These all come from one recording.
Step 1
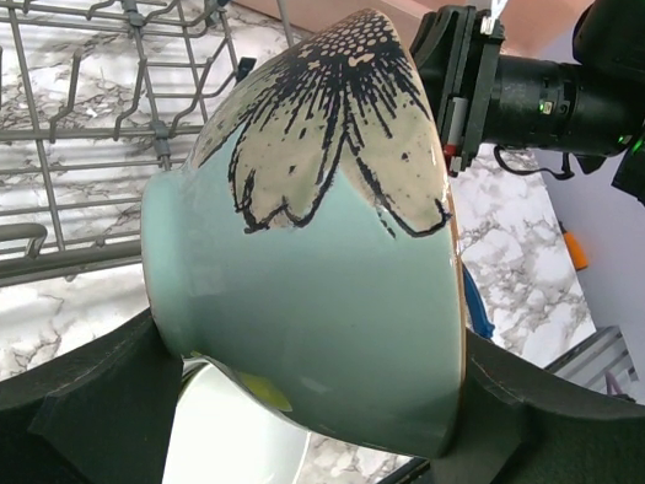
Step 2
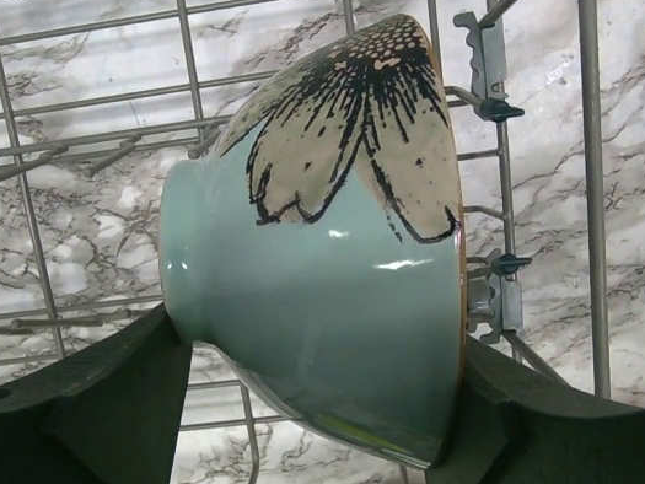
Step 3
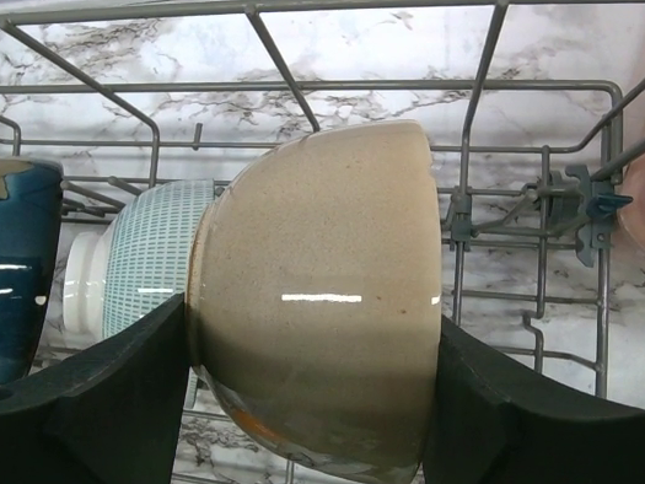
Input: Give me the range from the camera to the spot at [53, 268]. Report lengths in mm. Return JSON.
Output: {"estimate_mm": 229}
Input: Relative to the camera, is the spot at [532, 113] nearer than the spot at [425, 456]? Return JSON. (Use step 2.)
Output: {"estimate": false}
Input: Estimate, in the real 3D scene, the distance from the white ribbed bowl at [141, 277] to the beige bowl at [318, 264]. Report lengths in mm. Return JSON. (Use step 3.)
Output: {"estimate_mm": 115}
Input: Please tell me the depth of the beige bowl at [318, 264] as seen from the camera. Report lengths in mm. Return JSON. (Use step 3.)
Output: {"estimate_mm": 100}
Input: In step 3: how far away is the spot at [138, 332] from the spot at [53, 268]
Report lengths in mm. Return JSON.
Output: {"estimate_mm": 147}
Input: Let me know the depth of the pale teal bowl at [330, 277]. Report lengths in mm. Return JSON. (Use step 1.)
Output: {"estimate_mm": 89}
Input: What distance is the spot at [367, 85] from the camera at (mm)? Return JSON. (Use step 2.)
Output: {"estimate_mm": 92}
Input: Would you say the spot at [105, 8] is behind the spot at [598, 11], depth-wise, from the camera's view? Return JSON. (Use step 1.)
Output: {"estimate": true}
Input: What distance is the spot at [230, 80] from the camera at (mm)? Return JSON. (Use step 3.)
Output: {"estimate_mm": 361}
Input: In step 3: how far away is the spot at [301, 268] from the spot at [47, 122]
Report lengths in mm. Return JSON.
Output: {"estimate_mm": 377}
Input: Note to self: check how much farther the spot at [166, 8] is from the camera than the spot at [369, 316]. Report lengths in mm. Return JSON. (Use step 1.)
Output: {"estimate_mm": 374}
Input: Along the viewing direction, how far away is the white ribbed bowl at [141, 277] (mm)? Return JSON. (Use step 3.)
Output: {"estimate_mm": 189}
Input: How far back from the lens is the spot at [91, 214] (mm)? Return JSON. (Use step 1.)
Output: {"estimate_mm": 384}
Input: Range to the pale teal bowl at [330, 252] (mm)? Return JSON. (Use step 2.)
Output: {"estimate_mm": 88}
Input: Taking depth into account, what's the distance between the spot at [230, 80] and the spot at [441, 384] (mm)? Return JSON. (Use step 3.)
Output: {"estimate_mm": 317}
